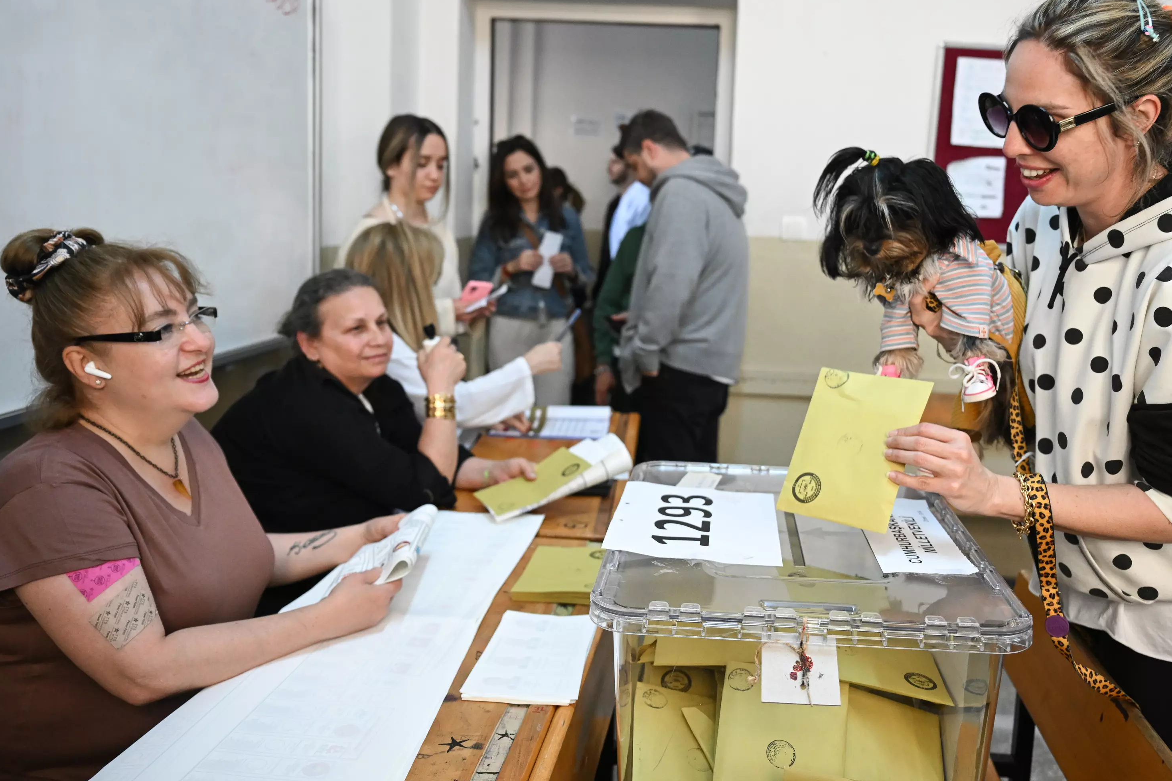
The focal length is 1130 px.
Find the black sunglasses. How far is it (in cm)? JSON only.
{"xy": [1033, 120], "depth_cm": 112.5}
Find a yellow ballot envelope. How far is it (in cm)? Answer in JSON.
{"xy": [851, 448], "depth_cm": 110.0}
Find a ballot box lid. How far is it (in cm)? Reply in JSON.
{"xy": [807, 586], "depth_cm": 107.4}
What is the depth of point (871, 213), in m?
1.237
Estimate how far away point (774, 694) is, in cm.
104.2
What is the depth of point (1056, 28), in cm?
111.5
